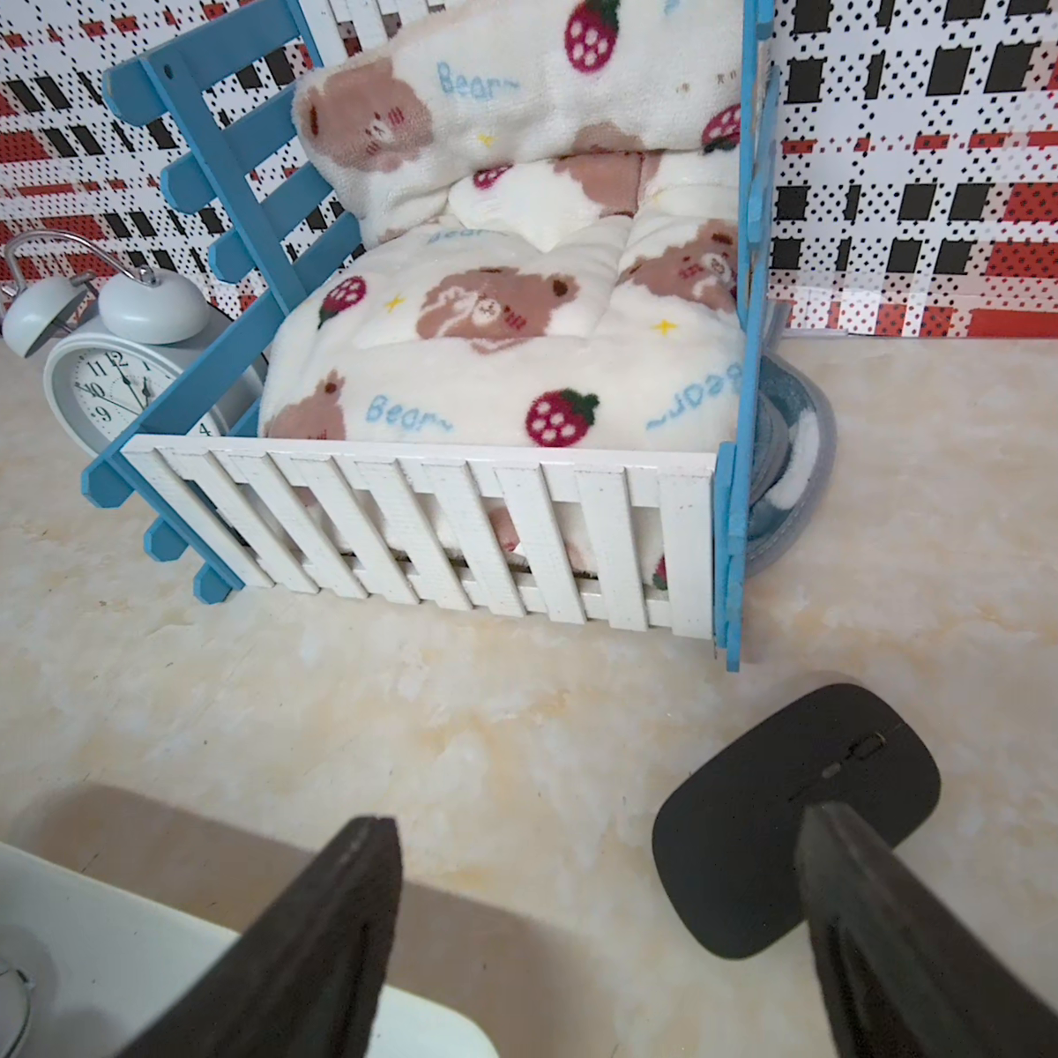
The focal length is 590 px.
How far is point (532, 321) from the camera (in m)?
0.30
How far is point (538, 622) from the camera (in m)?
0.31
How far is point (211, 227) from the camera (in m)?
0.55
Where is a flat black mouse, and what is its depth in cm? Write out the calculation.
Pixel: (736, 850)
Edge pixels: (672, 907), (904, 722)
Size in pixels = √((904 - 672)² + (907 - 722)²) = 297 px
Actual size ≈ 11.3 cm
Distance = focal length × actual size / size in pixels = 590 × 11.3 / 297 = 22.4 cm
